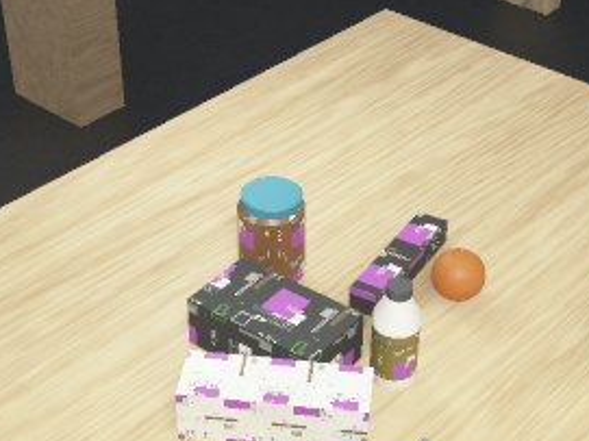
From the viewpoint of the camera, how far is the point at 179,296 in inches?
58.72

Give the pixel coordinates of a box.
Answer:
[272, 318]

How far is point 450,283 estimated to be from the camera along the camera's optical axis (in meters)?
1.452

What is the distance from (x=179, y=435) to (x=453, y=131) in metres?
0.756

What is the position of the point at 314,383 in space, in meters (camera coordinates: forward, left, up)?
(1.261, -0.021, -0.175)

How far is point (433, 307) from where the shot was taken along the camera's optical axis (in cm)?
147.8

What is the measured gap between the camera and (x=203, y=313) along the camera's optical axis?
137.4 cm

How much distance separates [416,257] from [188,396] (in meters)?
0.397

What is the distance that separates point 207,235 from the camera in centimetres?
160.0

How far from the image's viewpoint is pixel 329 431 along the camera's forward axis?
4.096 ft

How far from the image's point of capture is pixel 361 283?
1.459 m

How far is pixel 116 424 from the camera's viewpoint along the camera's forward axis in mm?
1304

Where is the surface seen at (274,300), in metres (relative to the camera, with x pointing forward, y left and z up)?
(1.377, 0.023, -0.095)

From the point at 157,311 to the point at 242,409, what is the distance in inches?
10.33

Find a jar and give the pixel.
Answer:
(272, 224)
